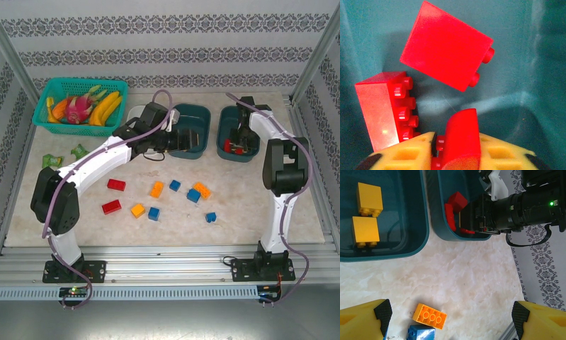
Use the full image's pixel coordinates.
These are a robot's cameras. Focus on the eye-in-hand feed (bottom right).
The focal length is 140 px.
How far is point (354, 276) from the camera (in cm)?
22.0
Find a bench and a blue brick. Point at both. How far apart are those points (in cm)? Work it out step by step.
Bench: at (463, 275), depth: about 36.8 cm
Blue brick: at (422, 333), depth: about 24.4 cm
Gap in the image plane: about 12.0 cm
Depth gap = 36.8 - 24.4 = 12.4 cm
Straight-line distance = sqrt(gap in the image plane^2 + depth gap^2) = sqrt(12.0^2 + 12.4^2) = 17.3 cm
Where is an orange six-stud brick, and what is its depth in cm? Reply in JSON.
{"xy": [429, 316], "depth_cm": 26.8}
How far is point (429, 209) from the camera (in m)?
0.324
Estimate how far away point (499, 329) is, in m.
0.435
